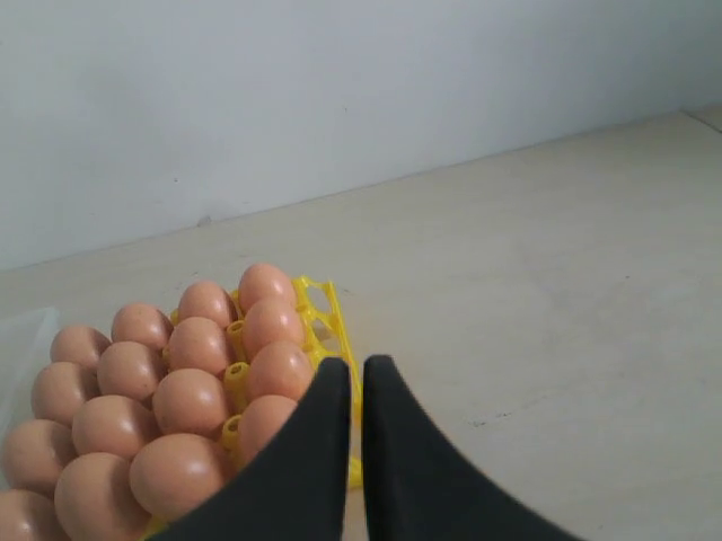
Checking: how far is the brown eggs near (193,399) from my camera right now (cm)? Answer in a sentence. The estimated depth of the brown eggs near (193,399) from the camera is 33.1 centimetres.
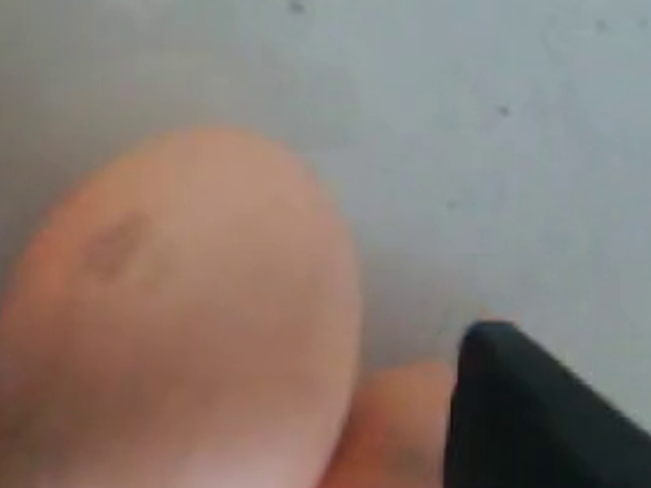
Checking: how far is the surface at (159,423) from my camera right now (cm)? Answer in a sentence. The estimated depth of the surface at (159,423) from the camera is 12.1 centimetres.
